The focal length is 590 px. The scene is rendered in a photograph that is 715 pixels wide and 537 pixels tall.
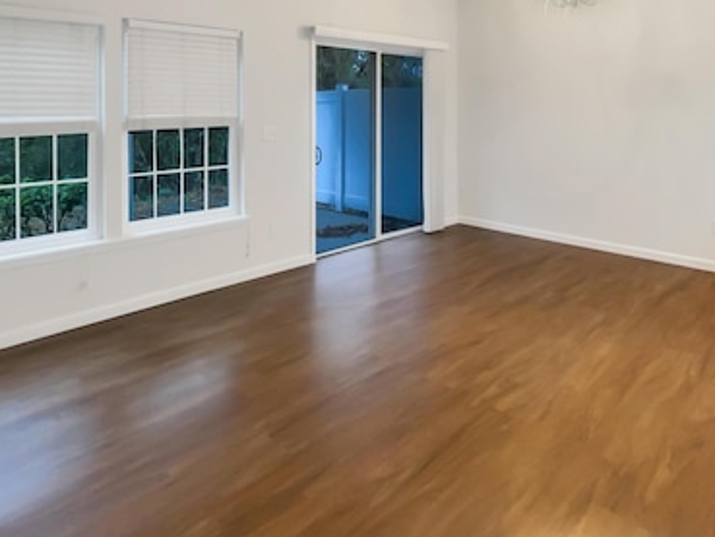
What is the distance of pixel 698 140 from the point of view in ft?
16.9

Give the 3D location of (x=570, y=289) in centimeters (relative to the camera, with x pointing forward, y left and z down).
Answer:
(475, -166, 15)

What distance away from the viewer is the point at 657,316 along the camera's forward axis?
4.18 m

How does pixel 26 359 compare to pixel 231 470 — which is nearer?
pixel 231 470

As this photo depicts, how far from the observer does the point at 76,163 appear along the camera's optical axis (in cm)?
379

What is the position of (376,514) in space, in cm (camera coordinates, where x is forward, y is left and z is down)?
(221, -7, 86)

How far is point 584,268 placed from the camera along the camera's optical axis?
534 cm

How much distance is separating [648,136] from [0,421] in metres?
5.42

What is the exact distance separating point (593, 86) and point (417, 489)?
4700 mm

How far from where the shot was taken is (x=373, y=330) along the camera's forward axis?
3892 millimetres

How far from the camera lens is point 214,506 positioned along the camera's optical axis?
223cm

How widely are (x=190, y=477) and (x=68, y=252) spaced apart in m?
2.03

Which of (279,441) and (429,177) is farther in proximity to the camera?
(429,177)

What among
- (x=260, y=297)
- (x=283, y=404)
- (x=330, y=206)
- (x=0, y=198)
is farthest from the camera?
(x=330, y=206)

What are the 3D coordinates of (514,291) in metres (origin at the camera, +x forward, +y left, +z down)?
(4.69, -1.21, 0.16)

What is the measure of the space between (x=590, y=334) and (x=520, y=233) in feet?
9.22

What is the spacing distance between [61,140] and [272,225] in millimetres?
1845

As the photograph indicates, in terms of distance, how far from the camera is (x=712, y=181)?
5.14 m

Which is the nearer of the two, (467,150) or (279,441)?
(279,441)

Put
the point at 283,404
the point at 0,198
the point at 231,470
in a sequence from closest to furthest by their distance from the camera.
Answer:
the point at 231,470
the point at 283,404
the point at 0,198

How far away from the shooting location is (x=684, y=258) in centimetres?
543

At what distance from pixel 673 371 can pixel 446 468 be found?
1.64 meters

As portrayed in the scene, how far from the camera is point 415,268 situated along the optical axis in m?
5.31
